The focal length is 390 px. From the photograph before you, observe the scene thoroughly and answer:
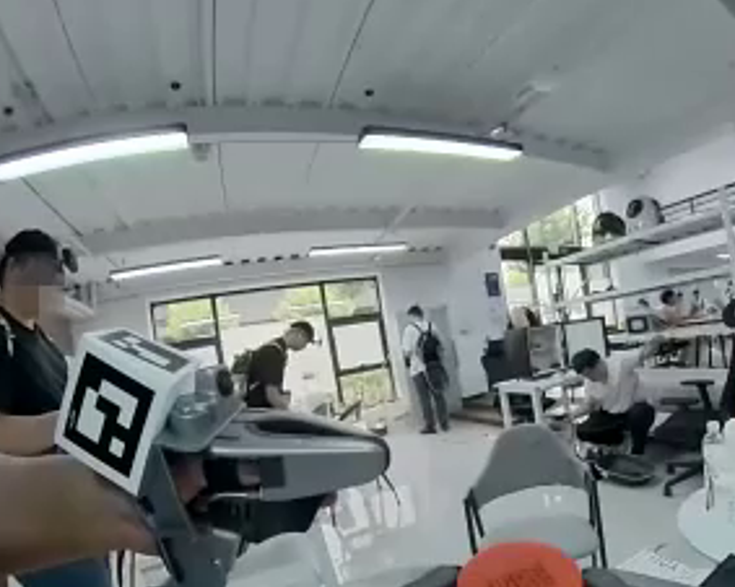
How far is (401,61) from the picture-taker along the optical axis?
2360 mm

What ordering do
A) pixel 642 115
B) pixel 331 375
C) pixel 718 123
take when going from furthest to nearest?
pixel 331 375
pixel 642 115
pixel 718 123

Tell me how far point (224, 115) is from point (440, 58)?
1.36 m

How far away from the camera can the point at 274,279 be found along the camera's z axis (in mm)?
6117

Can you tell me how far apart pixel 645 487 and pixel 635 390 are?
2.460 ft

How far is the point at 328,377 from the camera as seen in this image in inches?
232.35

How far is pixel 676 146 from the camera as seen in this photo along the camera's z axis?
105.31 inches

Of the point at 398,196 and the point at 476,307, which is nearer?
the point at 398,196

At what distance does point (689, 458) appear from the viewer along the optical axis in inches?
72.81

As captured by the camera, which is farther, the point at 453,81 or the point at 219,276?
the point at 219,276

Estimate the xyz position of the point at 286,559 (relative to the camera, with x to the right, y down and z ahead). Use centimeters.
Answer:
(-33.8, 88.0, 122.8)

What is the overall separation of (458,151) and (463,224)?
2381 millimetres

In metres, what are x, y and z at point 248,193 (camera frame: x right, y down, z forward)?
(-1.156, -0.956, 4.046)

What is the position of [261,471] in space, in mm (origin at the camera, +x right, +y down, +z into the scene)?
(-65, 96, 219)

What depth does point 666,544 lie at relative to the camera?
1.28 meters

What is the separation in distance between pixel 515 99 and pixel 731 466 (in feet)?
8.20

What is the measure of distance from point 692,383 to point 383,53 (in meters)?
2.88

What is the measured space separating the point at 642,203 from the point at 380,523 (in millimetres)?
3436

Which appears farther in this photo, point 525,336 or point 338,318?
point 338,318

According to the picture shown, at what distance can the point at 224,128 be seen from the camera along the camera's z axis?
2624 millimetres

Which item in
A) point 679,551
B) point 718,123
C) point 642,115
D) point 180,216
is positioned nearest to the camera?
point 679,551

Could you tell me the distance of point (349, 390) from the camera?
5.91 metres

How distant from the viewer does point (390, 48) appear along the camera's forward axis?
223.5cm
